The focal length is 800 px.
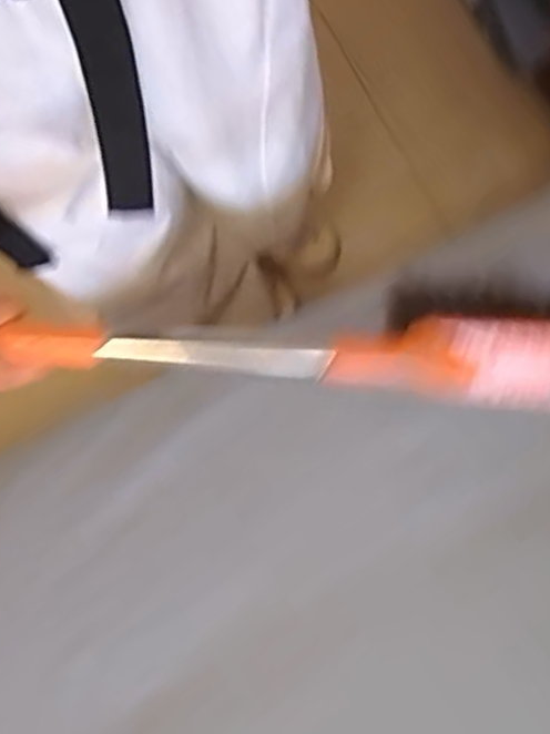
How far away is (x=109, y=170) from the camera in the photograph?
20.75 inches

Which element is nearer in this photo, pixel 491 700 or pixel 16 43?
pixel 16 43

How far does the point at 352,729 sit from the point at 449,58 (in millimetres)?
996

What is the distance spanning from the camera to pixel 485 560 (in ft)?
2.12

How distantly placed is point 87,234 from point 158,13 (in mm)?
244

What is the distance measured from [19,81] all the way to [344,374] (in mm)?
268

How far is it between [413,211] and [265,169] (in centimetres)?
62.8

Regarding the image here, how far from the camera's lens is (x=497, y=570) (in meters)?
0.64

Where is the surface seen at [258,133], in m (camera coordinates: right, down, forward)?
(-0.013, -0.196, 0.651)

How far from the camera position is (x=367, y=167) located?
133.2 centimetres

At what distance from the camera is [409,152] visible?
125.2 cm

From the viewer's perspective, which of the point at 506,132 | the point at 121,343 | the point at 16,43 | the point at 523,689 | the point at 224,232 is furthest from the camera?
the point at 506,132

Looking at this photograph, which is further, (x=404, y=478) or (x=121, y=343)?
(x=404, y=478)

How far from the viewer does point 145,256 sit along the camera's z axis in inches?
30.22

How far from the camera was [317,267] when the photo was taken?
1180 millimetres

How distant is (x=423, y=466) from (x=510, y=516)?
79 millimetres

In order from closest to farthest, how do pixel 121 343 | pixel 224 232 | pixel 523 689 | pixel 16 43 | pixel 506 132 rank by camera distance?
1. pixel 16 43
2. pixel 121 343
3. pixel 523 689
4. pixel 224 232
5. pixel 506 132

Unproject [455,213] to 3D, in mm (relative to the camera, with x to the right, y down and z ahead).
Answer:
(283, -242, 1218)

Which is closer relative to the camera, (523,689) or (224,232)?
(523,689)

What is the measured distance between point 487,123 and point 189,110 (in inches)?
31.82

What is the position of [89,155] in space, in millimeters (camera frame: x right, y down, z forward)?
(-136, -156, 583)

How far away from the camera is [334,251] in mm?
1191

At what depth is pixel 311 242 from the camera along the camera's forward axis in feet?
3.83
